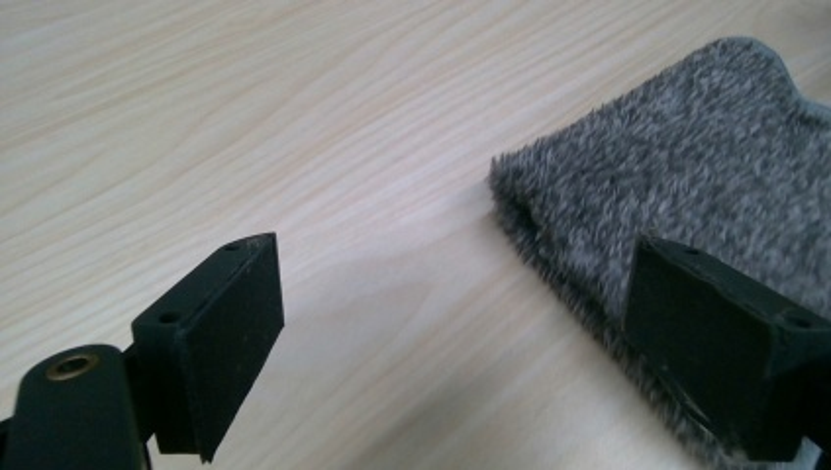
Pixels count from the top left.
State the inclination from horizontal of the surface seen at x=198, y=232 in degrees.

0 degrees

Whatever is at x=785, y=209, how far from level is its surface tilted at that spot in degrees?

2 degrees

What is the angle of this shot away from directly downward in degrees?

26 degrees

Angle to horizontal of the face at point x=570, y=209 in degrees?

21 degrees

